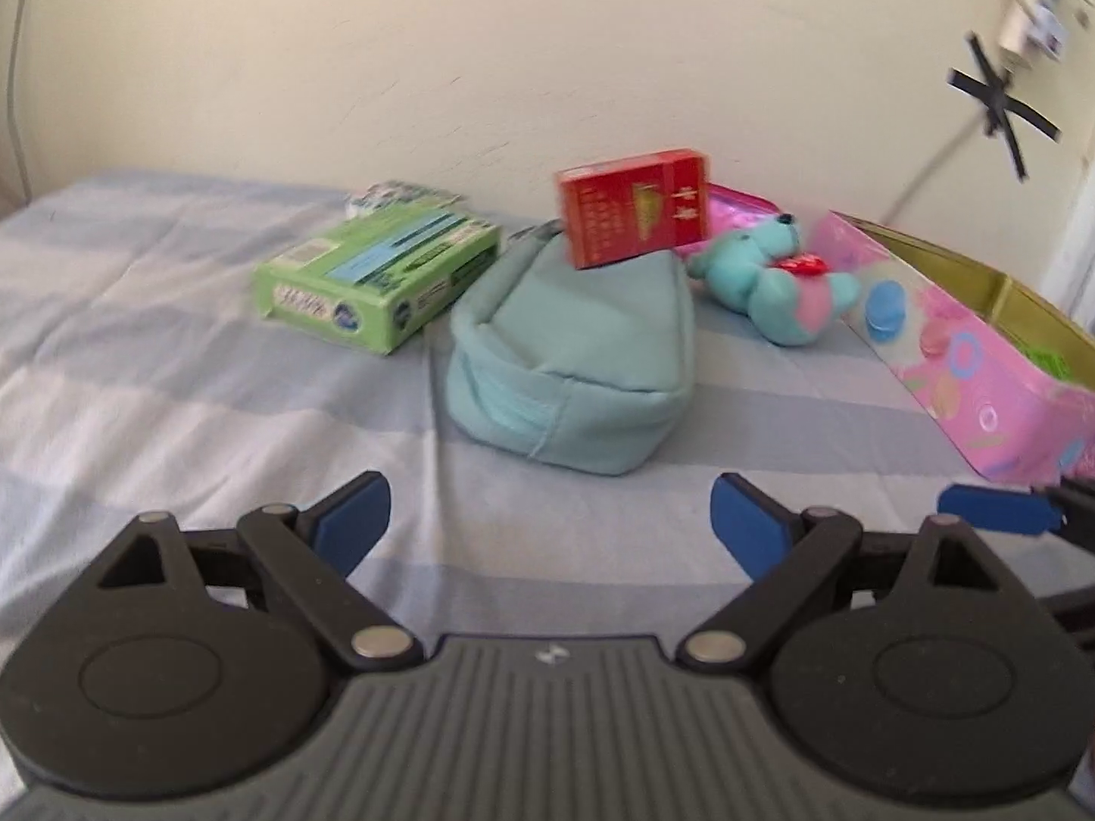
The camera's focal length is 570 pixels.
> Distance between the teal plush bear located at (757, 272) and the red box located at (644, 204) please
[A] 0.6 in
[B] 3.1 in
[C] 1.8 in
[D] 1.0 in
[B]
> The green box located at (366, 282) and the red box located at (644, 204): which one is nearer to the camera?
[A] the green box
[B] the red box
[A]
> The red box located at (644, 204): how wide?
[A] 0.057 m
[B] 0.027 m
[A]
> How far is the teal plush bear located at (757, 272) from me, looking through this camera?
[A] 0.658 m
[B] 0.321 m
[B]
